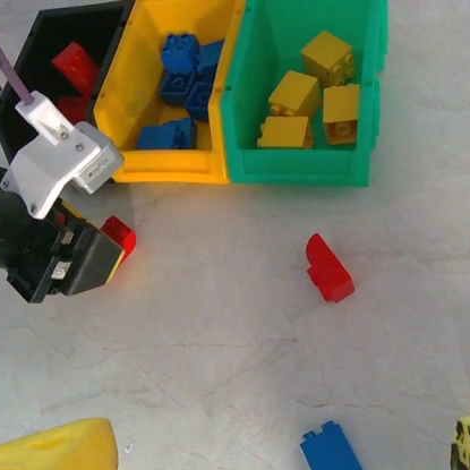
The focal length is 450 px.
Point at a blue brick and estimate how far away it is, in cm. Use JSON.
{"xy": [332, 461], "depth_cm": 30.3}
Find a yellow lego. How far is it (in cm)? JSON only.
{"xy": [327, 56], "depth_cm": 40.8}
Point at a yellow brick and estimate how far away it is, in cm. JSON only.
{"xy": [297, 95], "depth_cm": 39.9}
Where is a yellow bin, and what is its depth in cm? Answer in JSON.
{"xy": [128, 104], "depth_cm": 42.4}
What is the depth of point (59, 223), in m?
0.326
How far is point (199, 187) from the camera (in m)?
0.434
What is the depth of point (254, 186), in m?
0.419
